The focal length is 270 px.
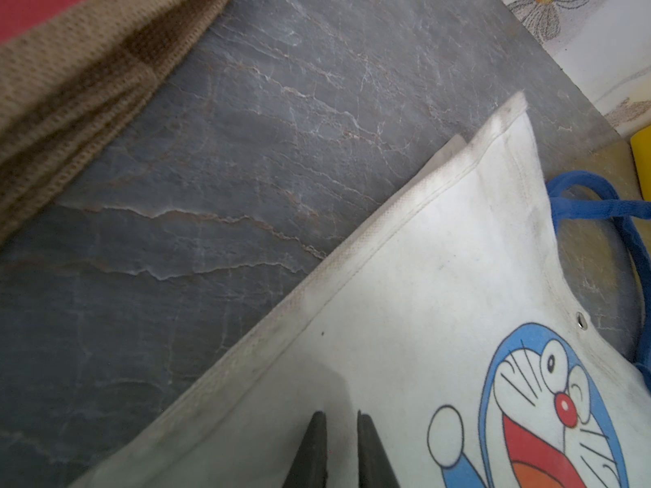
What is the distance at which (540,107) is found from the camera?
0.863ft

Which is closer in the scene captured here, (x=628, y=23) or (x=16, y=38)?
(x=16, y=38)

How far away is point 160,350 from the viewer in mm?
91

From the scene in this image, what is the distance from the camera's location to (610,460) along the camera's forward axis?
0.147 metres

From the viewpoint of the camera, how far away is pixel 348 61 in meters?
0.155

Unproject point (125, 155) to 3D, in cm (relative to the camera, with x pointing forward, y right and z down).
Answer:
(9.9, -7.0, -2.9)

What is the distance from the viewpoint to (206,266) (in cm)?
10.2

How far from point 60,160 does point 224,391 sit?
0.082 meters

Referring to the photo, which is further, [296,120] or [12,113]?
[296,120]

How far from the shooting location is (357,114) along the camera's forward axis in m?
0.149

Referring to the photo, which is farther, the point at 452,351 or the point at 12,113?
the point at 452,351

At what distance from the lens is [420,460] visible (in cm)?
10.4

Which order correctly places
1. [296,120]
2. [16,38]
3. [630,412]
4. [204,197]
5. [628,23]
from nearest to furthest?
[16,38] → [204,197] → [296,120] → [630,412] → [628,23]

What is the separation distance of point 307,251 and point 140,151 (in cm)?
7.0

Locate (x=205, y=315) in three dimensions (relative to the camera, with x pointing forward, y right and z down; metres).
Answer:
(0.098, -0.042, 0.023)

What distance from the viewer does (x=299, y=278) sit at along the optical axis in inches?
4.43

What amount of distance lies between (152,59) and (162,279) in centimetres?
7.7

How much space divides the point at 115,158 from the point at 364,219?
9.9 centimetres

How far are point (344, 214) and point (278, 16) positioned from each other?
10.3 cm

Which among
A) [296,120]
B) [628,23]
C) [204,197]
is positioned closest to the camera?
[204,197]

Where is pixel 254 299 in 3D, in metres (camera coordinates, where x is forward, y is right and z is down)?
(0.106, -0.027, 0.020)

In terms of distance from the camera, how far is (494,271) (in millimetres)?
146

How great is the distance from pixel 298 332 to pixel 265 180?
61 mm
